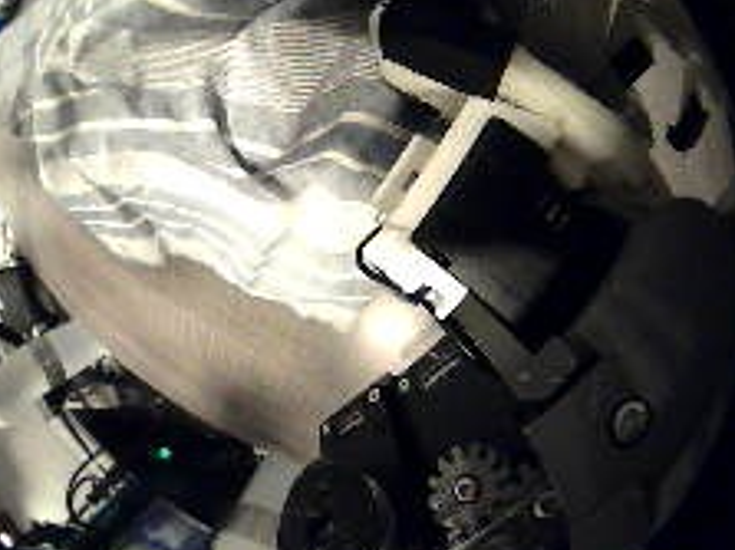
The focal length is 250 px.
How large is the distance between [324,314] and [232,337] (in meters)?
0.07

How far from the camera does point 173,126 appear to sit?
10.8 cm

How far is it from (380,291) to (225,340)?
11.9cm

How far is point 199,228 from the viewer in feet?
0.43

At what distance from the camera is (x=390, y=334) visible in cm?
14.8

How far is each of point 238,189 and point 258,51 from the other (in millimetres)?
80

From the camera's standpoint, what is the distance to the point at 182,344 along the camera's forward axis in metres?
0.17

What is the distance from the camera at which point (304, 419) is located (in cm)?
18.4

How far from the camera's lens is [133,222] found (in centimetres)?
13.1

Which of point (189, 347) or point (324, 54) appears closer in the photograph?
point (324, 54)

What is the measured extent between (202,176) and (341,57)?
10.4 centimetres

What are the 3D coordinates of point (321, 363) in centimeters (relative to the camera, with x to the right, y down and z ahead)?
(-2.8, 5.9, 16.0)

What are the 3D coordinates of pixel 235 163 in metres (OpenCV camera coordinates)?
(-0.071, -0.063, 0.117)

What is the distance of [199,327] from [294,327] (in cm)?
8.2

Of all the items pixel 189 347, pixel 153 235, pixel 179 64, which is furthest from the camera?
pixel 189 347

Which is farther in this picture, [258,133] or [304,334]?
[304,334]

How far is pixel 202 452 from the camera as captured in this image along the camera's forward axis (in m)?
0.32

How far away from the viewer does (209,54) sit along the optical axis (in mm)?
90

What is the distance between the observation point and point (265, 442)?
206 millimetres

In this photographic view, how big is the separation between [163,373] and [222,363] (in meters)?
0.10

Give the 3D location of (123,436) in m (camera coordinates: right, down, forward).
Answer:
(-0.431, 0.340, 0.278)

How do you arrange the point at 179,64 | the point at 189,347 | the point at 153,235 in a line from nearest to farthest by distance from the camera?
the point at 179,64
the point at 153,235
the point at 189,347

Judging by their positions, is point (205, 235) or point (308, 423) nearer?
point (205, 235)
